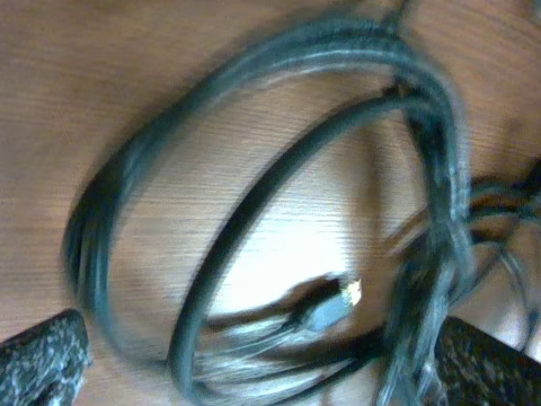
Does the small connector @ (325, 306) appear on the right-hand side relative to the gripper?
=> Yes
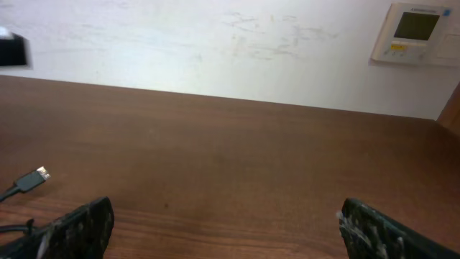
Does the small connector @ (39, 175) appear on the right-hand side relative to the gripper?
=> No
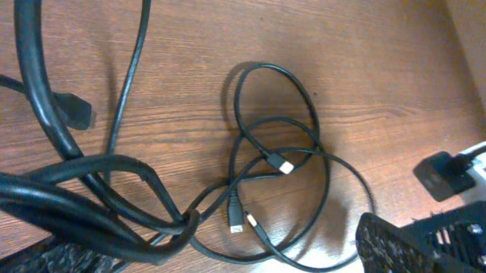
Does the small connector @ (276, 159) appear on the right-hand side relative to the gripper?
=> Yes
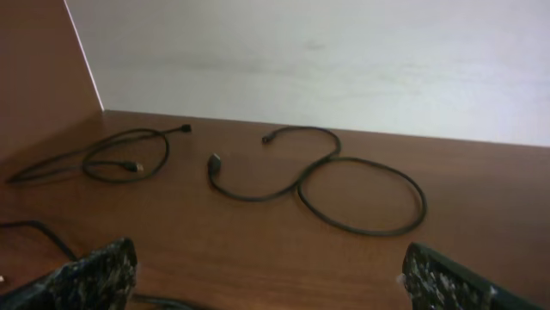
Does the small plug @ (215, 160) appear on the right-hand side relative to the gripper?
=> No
